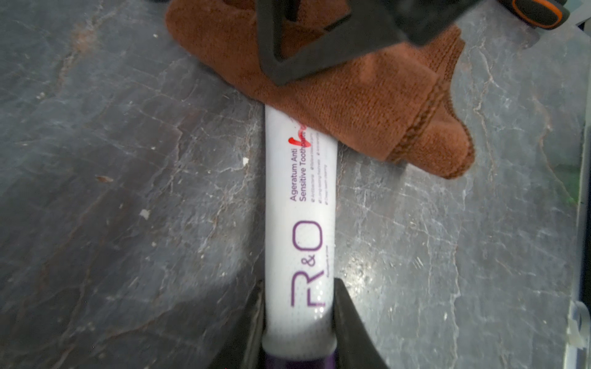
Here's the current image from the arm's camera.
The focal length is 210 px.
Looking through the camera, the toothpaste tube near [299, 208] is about 0.087 m away.
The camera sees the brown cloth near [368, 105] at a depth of 0.093 m.
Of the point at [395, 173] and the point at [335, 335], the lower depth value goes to the point at [335, 335].
